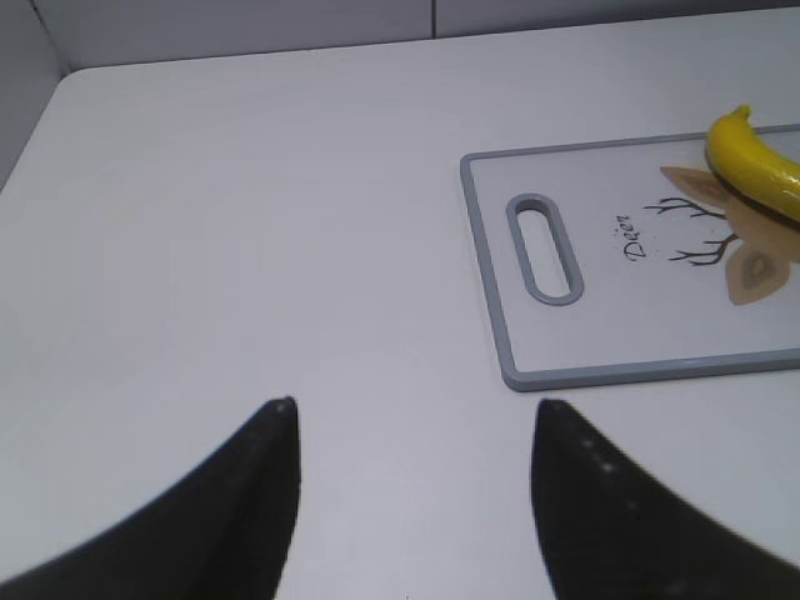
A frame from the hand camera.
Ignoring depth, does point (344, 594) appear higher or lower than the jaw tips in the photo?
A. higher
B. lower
B
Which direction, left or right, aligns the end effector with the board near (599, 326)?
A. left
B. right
B
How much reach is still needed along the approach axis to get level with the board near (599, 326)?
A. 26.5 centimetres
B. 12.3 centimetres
A
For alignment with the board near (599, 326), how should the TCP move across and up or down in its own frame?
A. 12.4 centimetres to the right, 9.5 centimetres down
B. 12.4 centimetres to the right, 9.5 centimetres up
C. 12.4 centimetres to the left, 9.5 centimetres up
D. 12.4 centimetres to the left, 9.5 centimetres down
A
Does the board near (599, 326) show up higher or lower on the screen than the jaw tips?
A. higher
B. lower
A
